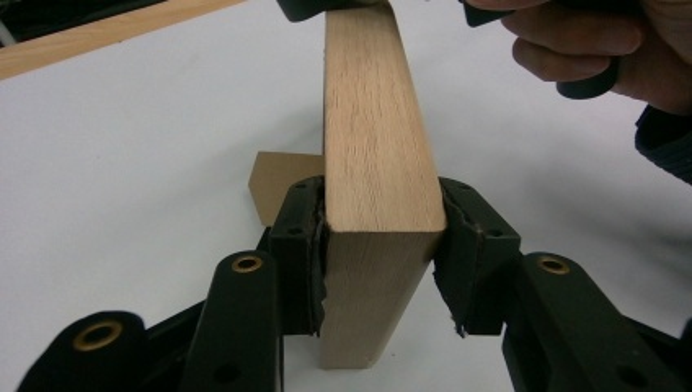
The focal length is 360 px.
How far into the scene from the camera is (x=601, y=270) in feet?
0.698

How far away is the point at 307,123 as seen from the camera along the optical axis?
0.277 meters

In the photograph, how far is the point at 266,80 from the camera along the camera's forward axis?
1.012ft

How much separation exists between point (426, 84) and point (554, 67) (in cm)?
17.1

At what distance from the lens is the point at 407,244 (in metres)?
0.076

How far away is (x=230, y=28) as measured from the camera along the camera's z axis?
360 mm

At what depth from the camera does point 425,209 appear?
76 mm

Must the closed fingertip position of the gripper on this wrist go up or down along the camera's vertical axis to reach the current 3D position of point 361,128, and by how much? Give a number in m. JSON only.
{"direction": "up", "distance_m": 0.024}

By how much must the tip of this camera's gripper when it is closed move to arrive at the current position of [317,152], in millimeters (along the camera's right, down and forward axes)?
(-30, -39, 144)

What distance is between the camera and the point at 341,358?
156mm

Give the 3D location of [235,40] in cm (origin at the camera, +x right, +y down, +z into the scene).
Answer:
(-10.9, -15.4, 34.7)

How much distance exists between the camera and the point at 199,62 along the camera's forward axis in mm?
320

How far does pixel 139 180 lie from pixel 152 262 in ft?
0.212

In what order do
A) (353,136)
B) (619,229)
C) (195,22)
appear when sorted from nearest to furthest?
(353,136) < (619,229) < (195,22)

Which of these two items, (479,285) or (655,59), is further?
(655,59)

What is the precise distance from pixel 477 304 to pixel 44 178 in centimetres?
27.3

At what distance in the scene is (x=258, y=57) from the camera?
0.330 meters

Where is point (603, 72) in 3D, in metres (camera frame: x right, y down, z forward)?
(0.121, -0.058, 0.165)

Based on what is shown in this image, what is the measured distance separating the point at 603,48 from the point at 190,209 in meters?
0.228

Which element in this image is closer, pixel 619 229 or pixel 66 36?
pixel 619 229

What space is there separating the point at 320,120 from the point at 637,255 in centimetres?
23.3

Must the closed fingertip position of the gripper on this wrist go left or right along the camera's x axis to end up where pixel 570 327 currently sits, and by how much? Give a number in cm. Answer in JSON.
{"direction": "right", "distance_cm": 2.3}

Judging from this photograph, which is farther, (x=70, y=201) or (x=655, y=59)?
(x=70, y=201)

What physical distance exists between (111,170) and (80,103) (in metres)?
0.085

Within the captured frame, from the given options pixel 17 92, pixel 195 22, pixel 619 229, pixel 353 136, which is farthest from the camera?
pixel 195 22

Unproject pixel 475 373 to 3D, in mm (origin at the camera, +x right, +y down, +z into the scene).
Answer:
(63, 86, 171)

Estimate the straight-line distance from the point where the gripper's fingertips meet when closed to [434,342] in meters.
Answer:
0.100
